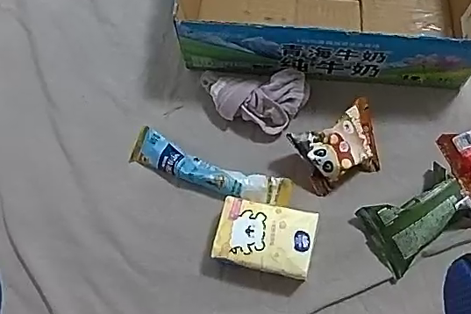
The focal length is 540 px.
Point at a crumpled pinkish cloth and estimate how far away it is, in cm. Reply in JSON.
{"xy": [258, 94], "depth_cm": 55.4}
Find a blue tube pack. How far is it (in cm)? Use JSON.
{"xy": [192, 171], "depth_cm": 53.0}
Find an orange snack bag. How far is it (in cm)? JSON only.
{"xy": [337, 149], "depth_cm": 52.3}
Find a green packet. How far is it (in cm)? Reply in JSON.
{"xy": [413, 228], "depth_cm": 49.2}
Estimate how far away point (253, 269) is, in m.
0.480
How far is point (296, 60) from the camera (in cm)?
55.1
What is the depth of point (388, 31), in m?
0.610
